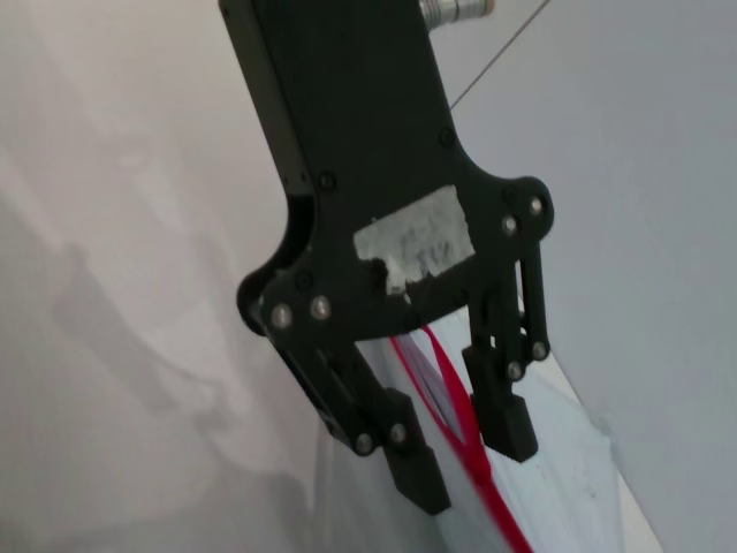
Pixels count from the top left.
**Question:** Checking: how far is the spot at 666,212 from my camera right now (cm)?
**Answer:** 44.3cm

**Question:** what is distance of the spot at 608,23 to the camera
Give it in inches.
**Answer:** 18.3in

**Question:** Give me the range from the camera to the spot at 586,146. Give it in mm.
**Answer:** 483mm

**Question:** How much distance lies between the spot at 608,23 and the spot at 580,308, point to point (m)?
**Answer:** 0.191m

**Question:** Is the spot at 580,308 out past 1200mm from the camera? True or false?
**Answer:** False

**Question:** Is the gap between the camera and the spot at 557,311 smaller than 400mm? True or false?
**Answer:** False

